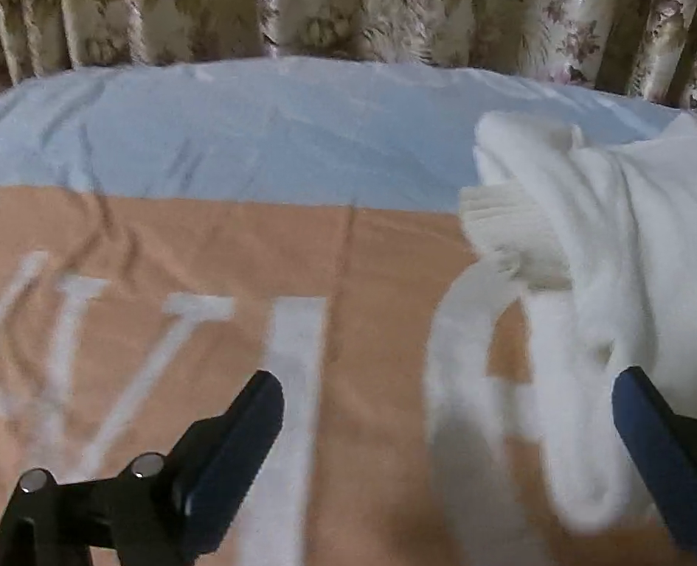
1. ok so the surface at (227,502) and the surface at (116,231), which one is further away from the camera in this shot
The surface at (116,231)
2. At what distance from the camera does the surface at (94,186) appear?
29.2 cm
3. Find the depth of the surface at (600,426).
12.9 cm
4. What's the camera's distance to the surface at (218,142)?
32.2 cm
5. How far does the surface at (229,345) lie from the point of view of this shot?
20.1 cm
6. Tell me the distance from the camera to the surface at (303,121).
33.6 cm
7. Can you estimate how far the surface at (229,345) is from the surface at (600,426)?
15.5 cm
